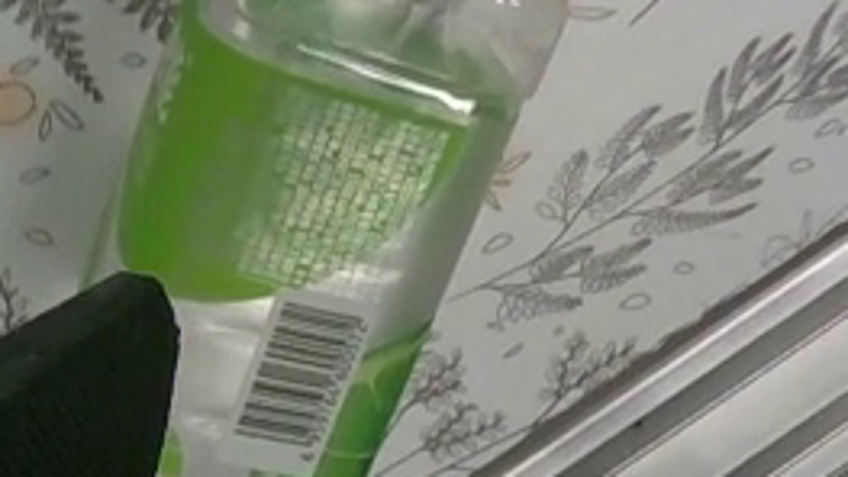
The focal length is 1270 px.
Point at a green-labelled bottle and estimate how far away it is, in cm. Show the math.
Pixel: (330, 127)
Endpoints: (163, 67), (488, 181)
Span in the image = √((488 − 163)² + (181 − 67)²) = 344 px
True span ≈ 5.4 cm
Distance from the camera = focal length × true span ÷ span in the image = 1270 × 5.4 ÷ 344 = 19.9 cm
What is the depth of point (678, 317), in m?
0.29
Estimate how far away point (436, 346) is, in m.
0.28
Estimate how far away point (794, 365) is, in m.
0.31
